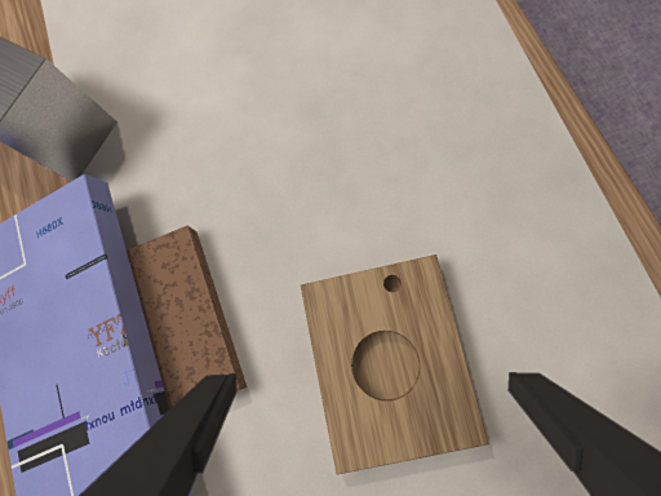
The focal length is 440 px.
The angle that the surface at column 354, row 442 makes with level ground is 0 deg.
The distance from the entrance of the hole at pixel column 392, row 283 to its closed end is 0.9 cm.
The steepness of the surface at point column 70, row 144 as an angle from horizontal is 90 deg.
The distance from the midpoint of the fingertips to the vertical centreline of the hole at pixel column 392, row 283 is 4.1 cm.
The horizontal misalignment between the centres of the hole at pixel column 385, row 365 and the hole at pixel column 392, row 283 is 3.8 cm.
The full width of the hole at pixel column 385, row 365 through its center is 3.2 cm.
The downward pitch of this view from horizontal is 75 deg.
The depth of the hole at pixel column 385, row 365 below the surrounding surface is 0.9 cm.
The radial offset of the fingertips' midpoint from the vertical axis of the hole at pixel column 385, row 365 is 0.5 cm.
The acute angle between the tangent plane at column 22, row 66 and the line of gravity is 90 deg.
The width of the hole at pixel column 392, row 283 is 0.9 cm.
